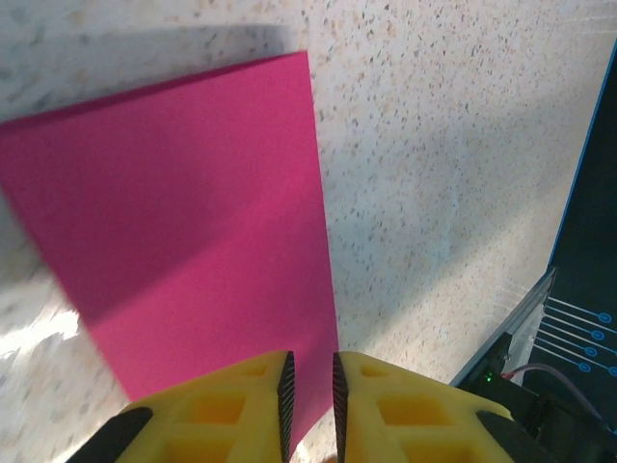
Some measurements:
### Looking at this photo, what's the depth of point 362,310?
About 0.222 m.

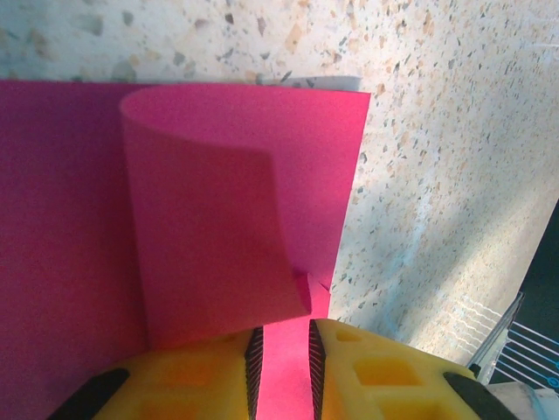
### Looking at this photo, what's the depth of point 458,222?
About 0.189 m.

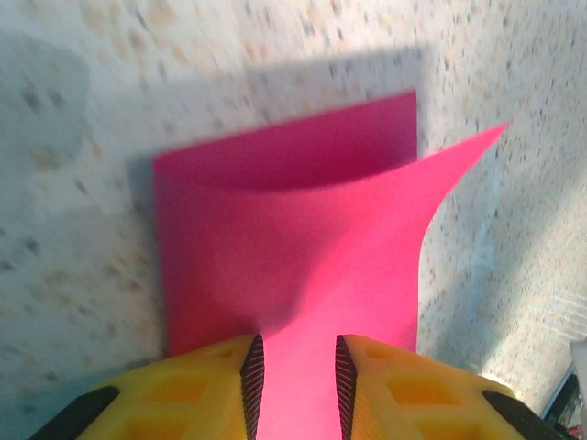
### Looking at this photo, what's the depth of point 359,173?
About 0.104 m.

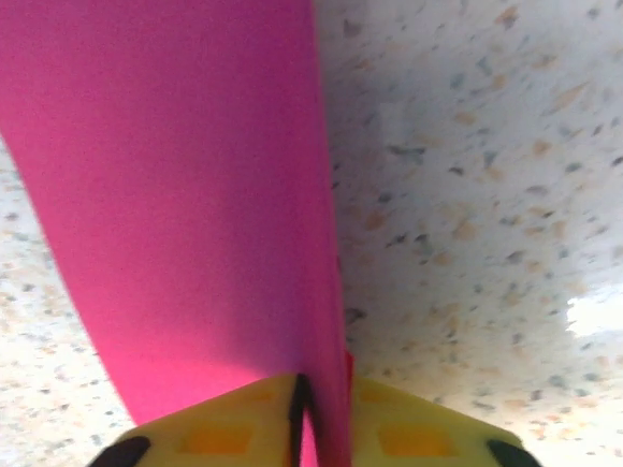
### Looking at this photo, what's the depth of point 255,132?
About 0.080 m.

